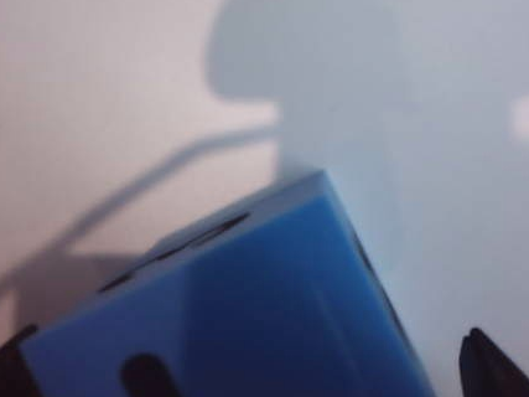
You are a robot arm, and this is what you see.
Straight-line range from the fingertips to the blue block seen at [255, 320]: 2 centimeters.
